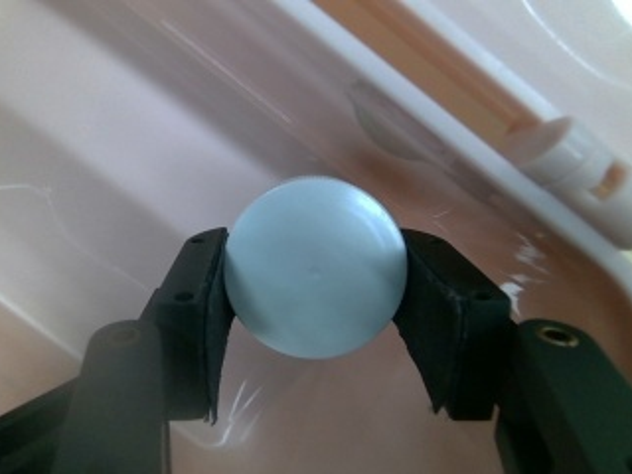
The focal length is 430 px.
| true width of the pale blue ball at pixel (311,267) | 0.04 m. |
